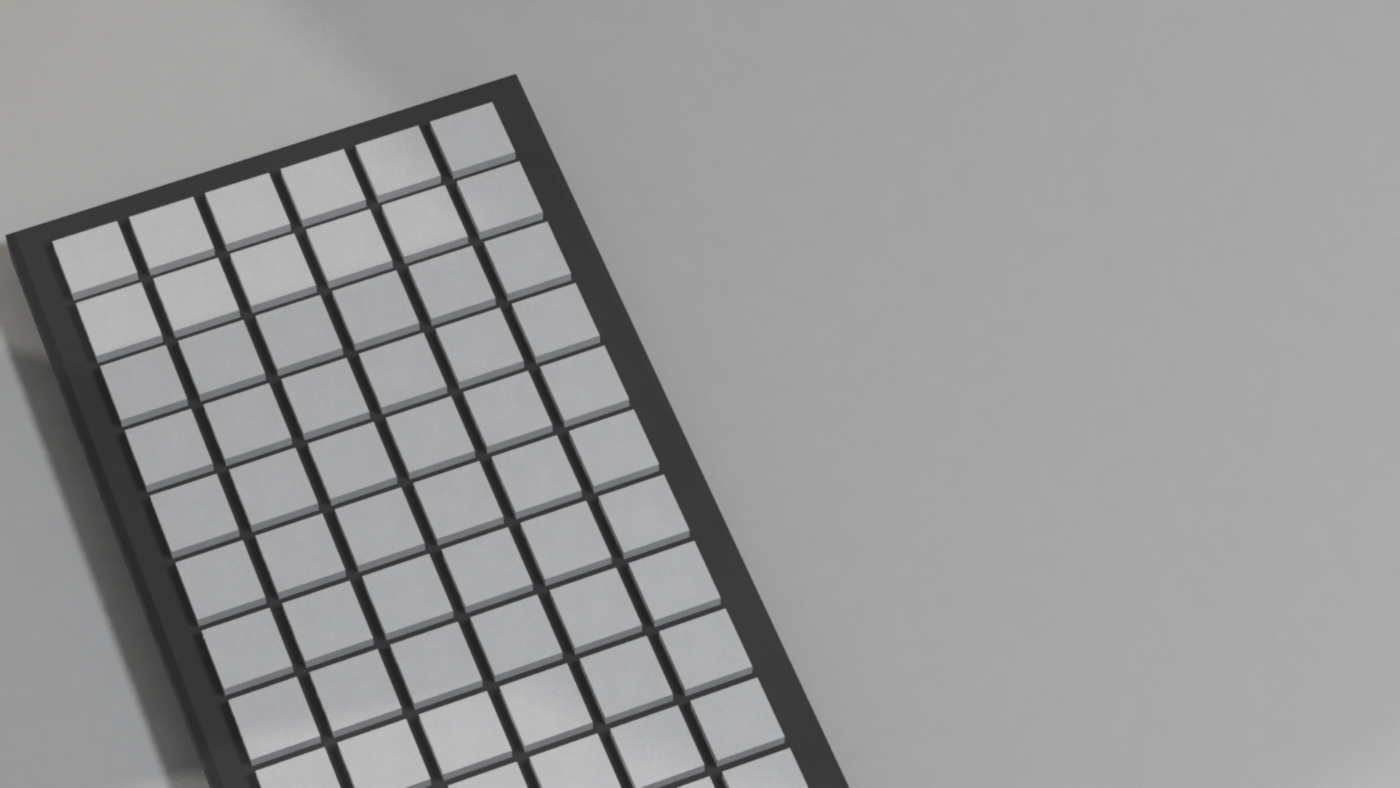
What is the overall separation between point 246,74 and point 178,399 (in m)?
0.108

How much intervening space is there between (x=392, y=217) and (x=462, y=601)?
0.349 ft

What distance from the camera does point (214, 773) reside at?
94.3cm

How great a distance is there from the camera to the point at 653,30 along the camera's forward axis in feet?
3.511

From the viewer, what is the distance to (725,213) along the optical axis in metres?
1.040

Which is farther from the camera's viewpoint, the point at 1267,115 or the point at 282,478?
the point at 1267,115

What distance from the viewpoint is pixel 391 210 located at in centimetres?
102.0

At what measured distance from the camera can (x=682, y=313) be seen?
3.360 feet

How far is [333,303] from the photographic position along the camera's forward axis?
1.009 m

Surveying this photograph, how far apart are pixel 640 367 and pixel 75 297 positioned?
0.135m

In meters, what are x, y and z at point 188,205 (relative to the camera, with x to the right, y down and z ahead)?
(-0.122, -0.045, 1.021)

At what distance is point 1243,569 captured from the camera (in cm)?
98.6

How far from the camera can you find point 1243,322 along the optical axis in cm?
102.2

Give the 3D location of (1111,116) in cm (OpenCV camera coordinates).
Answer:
(10.1, -6.8, 105.6)

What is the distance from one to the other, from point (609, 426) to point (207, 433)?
0.305 feet

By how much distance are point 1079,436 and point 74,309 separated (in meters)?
0.238

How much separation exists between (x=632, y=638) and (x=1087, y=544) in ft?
0.363

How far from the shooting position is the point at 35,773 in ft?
3.141

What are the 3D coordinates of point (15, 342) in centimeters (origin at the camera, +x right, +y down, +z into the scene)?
(-16.3, -1.2, 102.0)

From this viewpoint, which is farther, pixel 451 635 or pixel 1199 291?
pixel 1199 291
